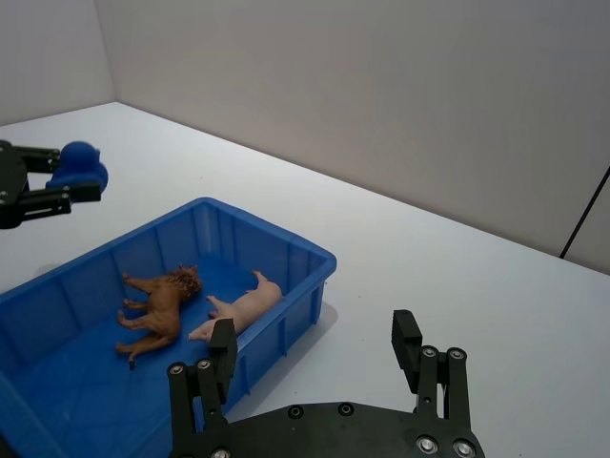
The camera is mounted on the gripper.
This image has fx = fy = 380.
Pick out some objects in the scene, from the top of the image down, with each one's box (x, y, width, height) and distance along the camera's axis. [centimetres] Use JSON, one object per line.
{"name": "blue plastic bin", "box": [0, 198, 336, 260], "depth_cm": 29.5}
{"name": "brown lion figurine", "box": [116, 264, 86, 105], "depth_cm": 34.7}

